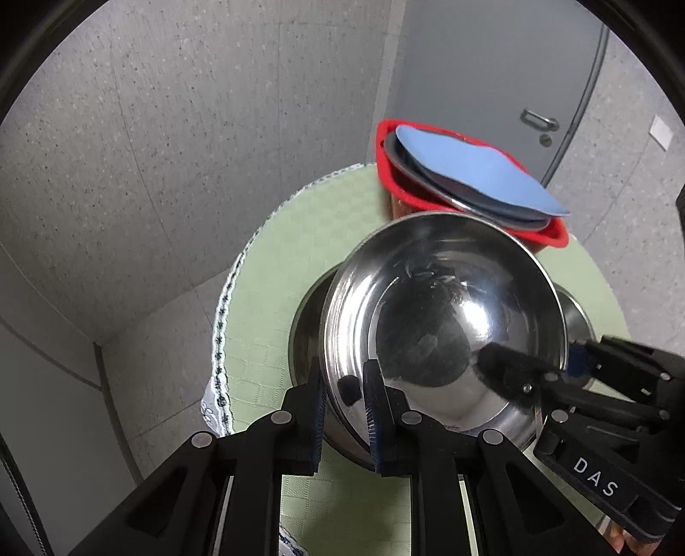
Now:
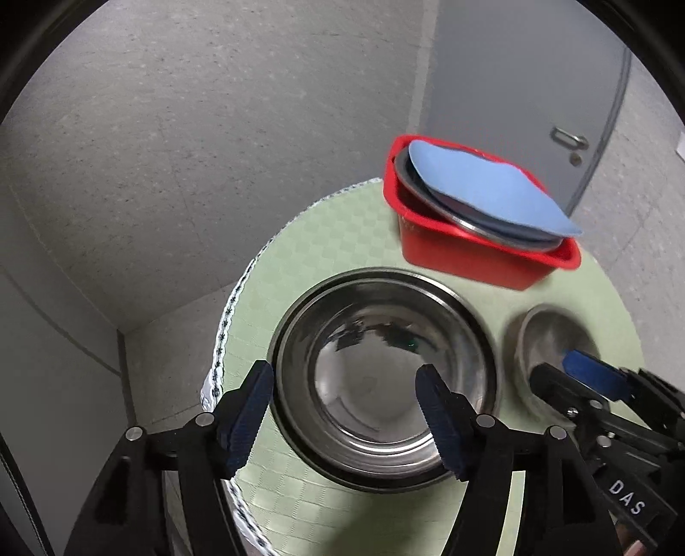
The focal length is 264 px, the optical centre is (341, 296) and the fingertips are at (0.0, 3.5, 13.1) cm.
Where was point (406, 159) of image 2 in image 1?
[395, 143]
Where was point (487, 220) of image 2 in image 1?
[480, 201]
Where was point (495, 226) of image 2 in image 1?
[487, 207]
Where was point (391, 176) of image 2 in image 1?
[382, 159]
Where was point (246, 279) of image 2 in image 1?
[237, 276]
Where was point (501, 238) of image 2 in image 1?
[493, 218]
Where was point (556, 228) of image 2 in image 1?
[545, 208]
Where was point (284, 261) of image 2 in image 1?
[274, 253]
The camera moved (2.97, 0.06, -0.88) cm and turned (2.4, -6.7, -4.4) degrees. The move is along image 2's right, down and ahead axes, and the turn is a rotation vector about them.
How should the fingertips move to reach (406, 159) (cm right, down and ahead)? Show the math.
Match in image 1: (395, 143)
Lens distortion: large, but it mostly cancels out here
With the camera's turn undone = (395, 143) rotated by (-2.4, 6.7, 4.4) degrees = (438, 158)
Disparity in x = 438 − 406 = 32 px
Pixels from centre = 438 − 341 = 97 px
Depth = (focal length × move right − pixels from centre × move ahead) ÷ disparity = (264 × 2.97 − 97 × (-0.88)) ÷ 32 = (784.08 − (-85.36)) ÷ 32 = 869.44 ÷ 32 = 27.2 cm
Right of the camera ≈ 7.7 cm
Down from the camera ≈ -16.1 cm
From the fingertips = (right, down, depth) − fingertips = (7.7, -16.1, 27.2) − (0.0, 3.5, 13.1) = (7.7, -19.6, 14.1) cm
Between the fingers? no
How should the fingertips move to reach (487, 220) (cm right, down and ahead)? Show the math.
Match in image 1: (480, 201)
Lens distortion: too large to triangulate
Depth by eye ≈ 21.2 cm
Right of the camera ≈ 13.7 cm
Down from the camera ≈ -7.1 cm
From the fingertips = (right, down, depth) − fingertips = (13.7, -7.1, 21.2) − (0.0, 3.5, 13.1) = (13.7, -10.6, 8.1) cm
Between the fingers? no
